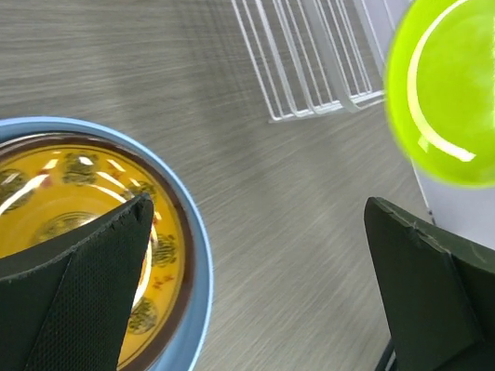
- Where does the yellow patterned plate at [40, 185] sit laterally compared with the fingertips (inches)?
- Left: 5.1 inches.
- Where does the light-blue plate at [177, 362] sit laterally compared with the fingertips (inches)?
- Left: 2.3 inches.
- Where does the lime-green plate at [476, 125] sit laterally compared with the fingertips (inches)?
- Right: 5.9 inches.
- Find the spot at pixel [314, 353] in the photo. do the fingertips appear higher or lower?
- Higher.
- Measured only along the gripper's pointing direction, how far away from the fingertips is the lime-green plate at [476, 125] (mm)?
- Approx. 96 millimetres.
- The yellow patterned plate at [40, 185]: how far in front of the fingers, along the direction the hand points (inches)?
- Approx. 1.6 inches.
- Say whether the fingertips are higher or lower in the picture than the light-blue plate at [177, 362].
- Higher.
